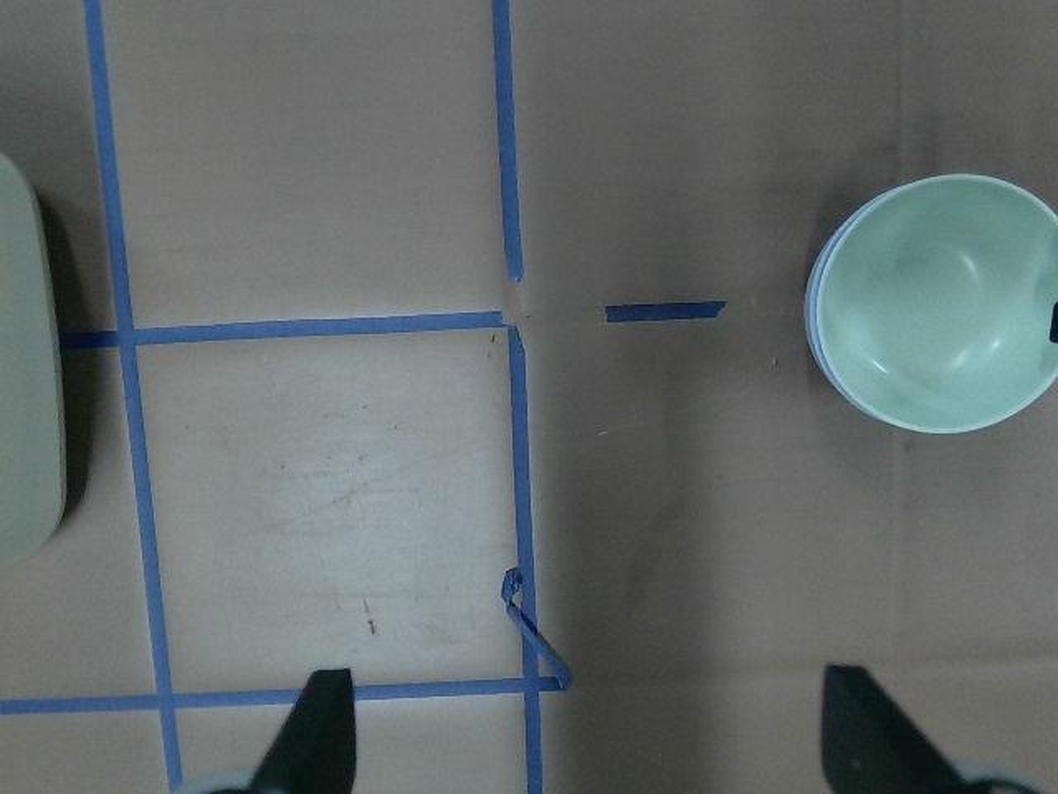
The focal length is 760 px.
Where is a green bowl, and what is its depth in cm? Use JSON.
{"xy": [931, 298], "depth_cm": 46.3}
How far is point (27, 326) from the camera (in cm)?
44.5
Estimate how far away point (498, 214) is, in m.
0.464
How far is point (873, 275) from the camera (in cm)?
46.1
